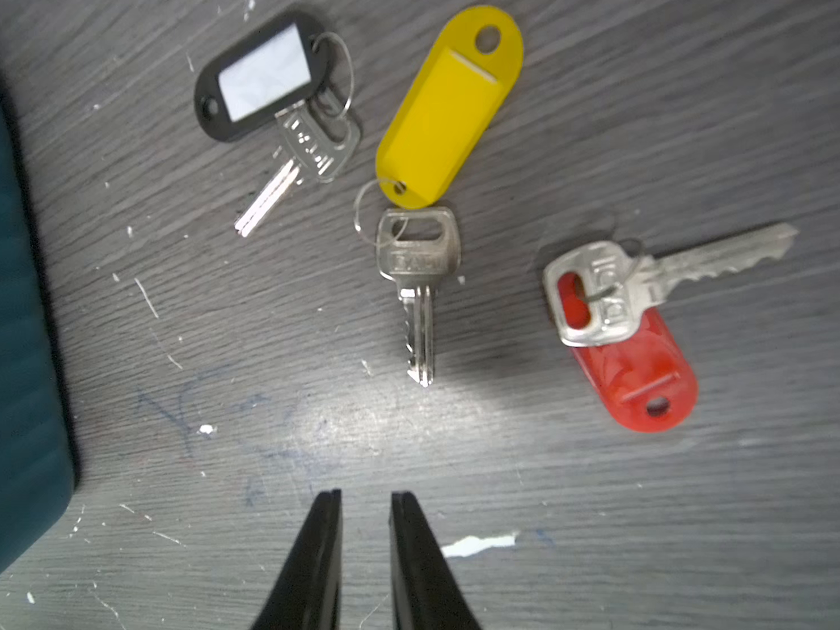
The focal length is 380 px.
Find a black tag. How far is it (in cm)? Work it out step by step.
Pixel: (269, 71)
Opposite edges: (241, 40), (281, 109)
Size in the image = √((281 − 241)² + (109 − 40)²) = 80 px
Physical size ≈ 2.2 cm
Depth = focal length × physical size ÷ size in the image = 380 × 2.2 ÷ 80 = 10.5 cm
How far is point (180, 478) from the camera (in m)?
0.180
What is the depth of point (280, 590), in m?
0.066
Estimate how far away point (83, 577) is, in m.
0.236
